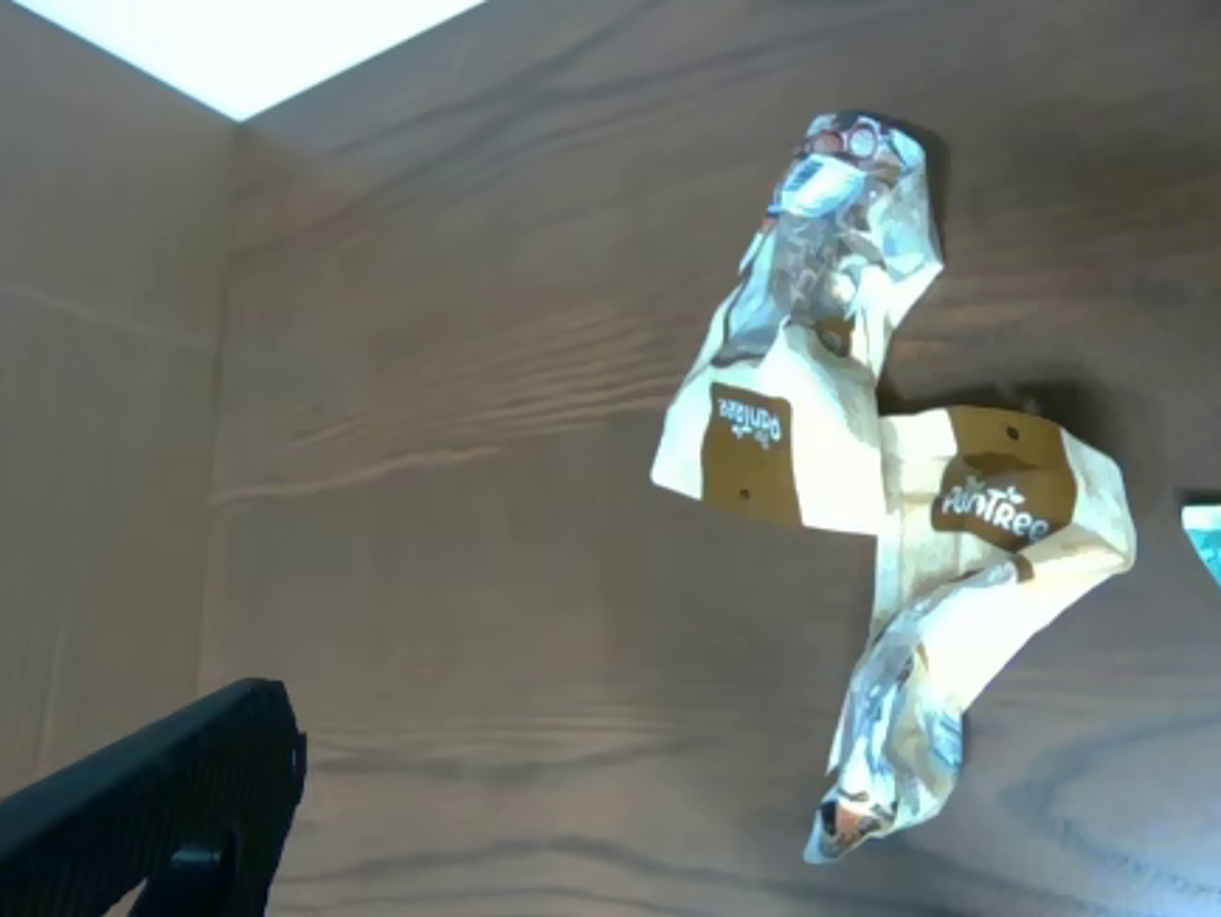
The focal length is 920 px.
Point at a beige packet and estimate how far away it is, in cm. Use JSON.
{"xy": [769, 434], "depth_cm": 45.0}
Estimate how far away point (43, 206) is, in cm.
64.8
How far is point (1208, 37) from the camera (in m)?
0.437
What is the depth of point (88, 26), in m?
0.687
